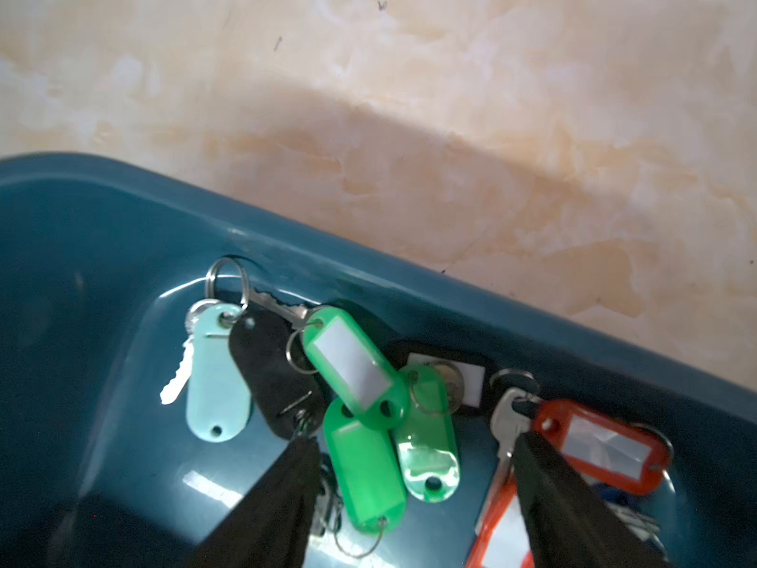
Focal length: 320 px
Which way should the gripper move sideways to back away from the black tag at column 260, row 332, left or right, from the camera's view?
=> right
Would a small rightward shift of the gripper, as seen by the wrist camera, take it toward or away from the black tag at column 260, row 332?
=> away from
